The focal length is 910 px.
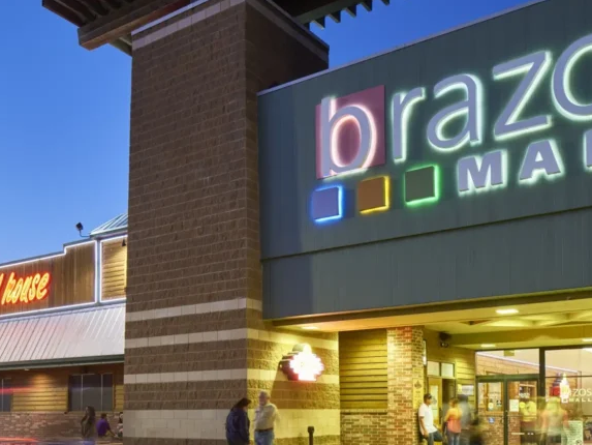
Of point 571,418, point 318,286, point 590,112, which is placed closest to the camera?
point 590,112

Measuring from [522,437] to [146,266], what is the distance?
12.2 meters

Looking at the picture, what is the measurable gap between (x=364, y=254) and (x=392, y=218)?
1.11 metres

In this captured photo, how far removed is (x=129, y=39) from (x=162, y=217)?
748 cm

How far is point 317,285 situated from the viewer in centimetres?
2087

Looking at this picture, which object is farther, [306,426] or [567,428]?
[567,428]

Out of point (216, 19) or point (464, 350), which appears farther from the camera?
point (464, 350)

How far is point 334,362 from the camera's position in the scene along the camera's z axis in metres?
23.8

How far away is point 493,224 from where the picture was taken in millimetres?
18237

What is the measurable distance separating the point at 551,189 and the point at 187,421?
33.1ft

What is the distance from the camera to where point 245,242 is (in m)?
21.4

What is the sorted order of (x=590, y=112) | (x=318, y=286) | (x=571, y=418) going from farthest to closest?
(x=571, y=418) → (x=318, y=286) → (x=590, y=112)

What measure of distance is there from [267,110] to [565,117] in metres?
7.63

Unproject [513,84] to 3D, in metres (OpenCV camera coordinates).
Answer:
(4.33, -2.74, 18.19)

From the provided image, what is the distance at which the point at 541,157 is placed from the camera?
17486 mm

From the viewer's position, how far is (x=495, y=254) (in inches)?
716

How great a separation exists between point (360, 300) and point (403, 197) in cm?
251

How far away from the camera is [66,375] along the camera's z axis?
30.9 metres

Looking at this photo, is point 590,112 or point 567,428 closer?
point 590,112

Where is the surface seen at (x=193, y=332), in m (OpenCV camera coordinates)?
(-2.47, 2.65, 21.89)

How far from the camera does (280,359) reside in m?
21.9

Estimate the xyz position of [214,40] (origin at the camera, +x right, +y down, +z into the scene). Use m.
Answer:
(-2.05, -4.56, 22.83)

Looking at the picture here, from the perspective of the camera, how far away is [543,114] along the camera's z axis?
57.7 feet
